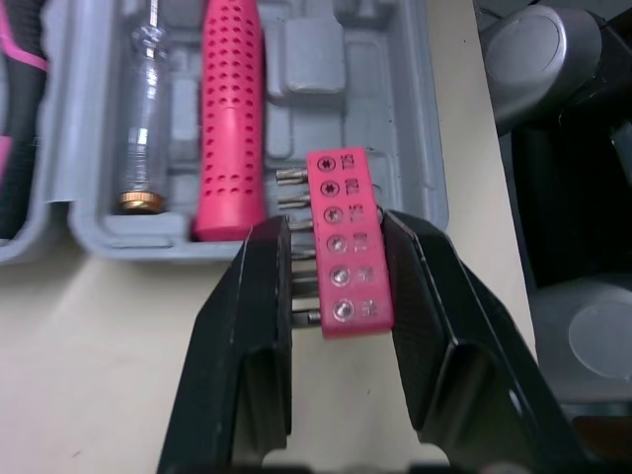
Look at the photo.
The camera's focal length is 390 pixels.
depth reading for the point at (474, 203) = 14.1 centimeters
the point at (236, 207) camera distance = 11.6 centimeters
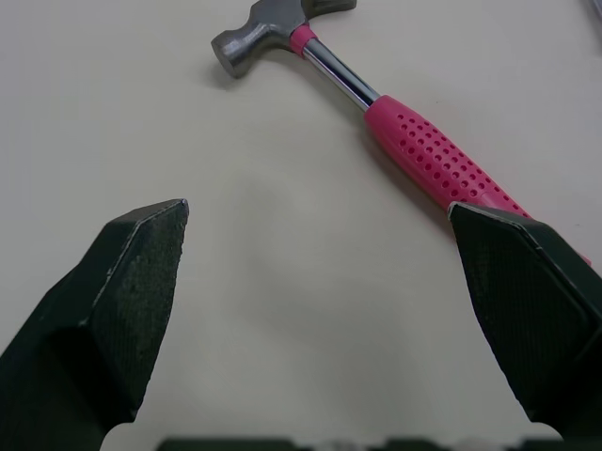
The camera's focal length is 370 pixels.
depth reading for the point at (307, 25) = 16.8 centimeters
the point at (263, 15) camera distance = 17.0 centimeters
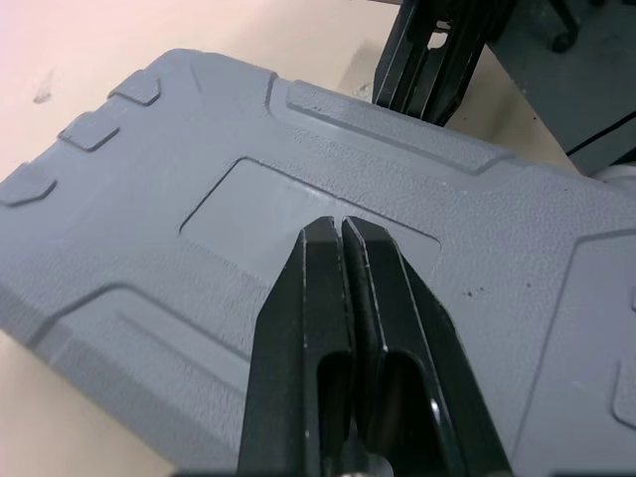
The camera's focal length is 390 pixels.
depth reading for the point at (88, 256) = 10.4 centimeters
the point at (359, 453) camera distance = 6.7 centimeters
